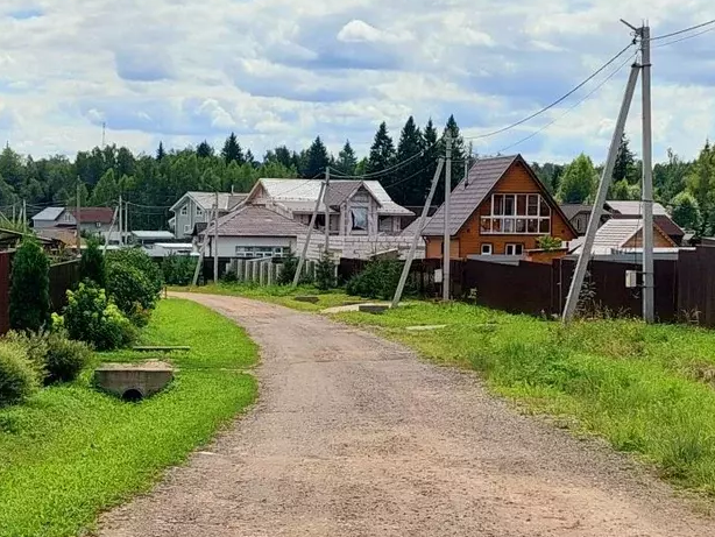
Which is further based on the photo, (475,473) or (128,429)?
(128,429)

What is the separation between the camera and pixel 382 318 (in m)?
35.3

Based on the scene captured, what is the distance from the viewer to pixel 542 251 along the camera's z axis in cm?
5099

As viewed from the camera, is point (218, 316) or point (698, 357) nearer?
point (698, 357)

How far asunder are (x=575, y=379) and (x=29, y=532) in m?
10.6

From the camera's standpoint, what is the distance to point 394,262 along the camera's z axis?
49.1 meters

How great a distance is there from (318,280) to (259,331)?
25326 mm

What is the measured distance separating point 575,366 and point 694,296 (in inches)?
353

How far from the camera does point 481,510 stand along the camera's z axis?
9.37 m

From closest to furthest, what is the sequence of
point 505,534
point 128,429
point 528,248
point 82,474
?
point 505,534, point 82,474, point 128,429, point 528,248

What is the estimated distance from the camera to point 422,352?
24.4 m

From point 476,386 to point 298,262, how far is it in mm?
40582

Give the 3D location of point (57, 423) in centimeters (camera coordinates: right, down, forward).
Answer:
(-336, 173, 1391)

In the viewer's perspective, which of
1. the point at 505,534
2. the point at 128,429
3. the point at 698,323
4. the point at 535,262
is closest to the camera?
the point at 505,534

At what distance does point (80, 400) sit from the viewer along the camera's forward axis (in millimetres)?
16149

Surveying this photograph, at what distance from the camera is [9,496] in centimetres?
940

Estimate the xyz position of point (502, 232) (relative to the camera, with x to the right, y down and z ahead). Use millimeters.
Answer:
(6604, -1638, 58277)

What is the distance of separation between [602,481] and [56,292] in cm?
1638

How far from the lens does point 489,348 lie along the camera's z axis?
22.0 meters

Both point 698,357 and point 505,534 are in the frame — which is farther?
point 698,357

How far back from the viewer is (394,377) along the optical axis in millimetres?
19688

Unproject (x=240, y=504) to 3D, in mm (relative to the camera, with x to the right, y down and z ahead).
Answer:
(-896, 1813, 9589)

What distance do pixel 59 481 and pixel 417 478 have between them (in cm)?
302
